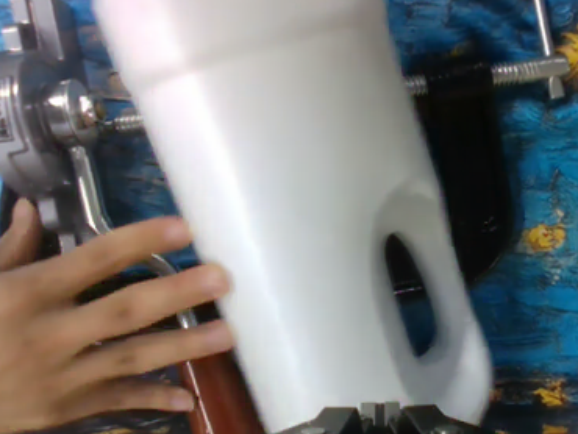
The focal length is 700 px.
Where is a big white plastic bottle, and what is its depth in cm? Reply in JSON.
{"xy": [244, 30], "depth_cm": 26.8}
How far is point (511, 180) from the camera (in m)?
0.422
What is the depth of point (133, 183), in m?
0.417
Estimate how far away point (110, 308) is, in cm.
31.0
